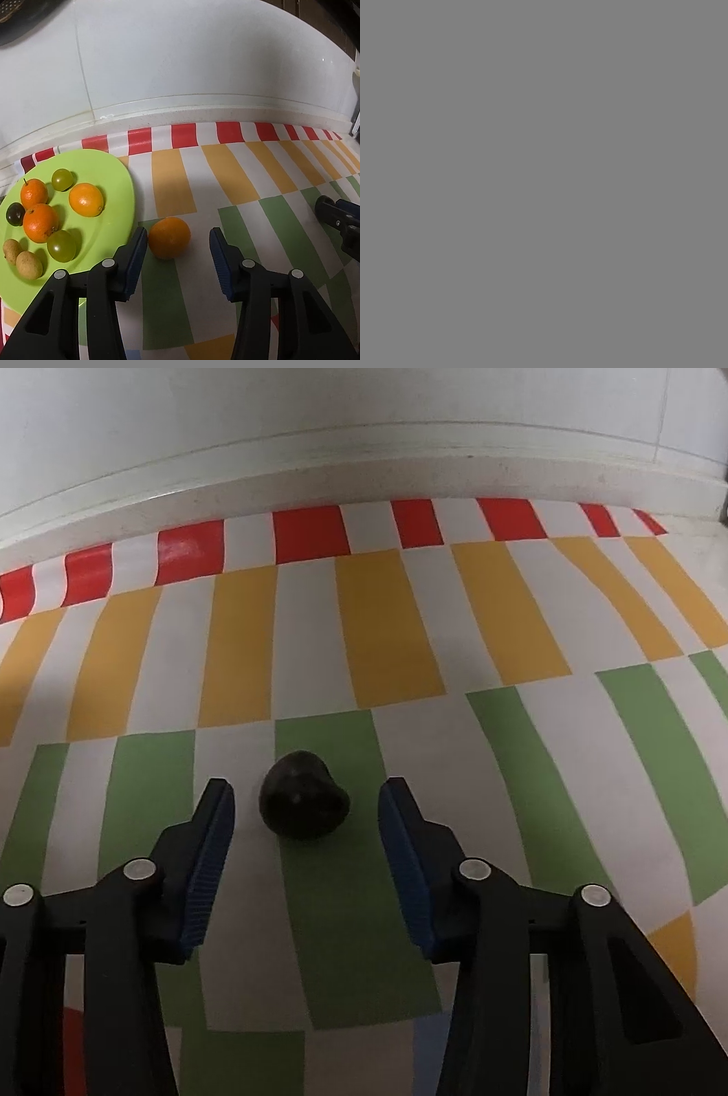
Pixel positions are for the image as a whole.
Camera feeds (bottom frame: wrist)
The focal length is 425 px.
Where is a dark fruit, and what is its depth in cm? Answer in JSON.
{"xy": [303, 802], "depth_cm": 12.0}
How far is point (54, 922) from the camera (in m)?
0.06
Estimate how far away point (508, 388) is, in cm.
20.6
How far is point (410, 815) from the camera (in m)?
0.09
